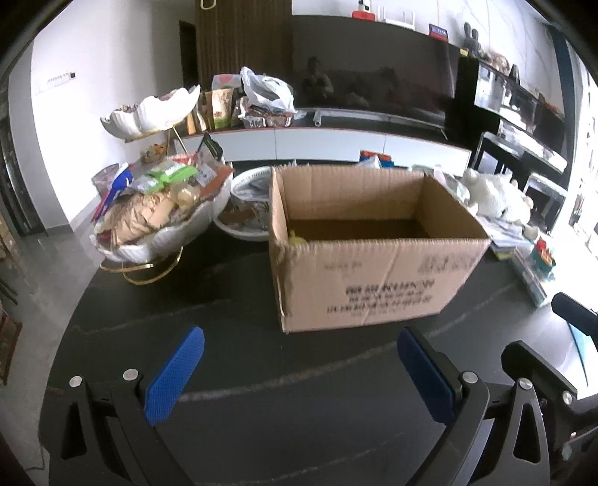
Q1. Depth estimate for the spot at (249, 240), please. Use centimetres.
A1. Looks like 41.1 centimetres.

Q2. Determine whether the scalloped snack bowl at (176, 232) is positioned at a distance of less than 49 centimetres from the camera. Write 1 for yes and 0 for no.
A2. 1

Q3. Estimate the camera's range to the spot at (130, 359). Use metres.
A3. 0.241 metres, roughly.

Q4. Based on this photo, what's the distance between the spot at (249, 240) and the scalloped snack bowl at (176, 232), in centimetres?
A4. Estimated: 16.0 centimetres.

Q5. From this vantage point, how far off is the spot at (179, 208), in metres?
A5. It's about 0.309 metres away.

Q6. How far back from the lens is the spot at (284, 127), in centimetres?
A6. Looks like 115.6 centimetres.

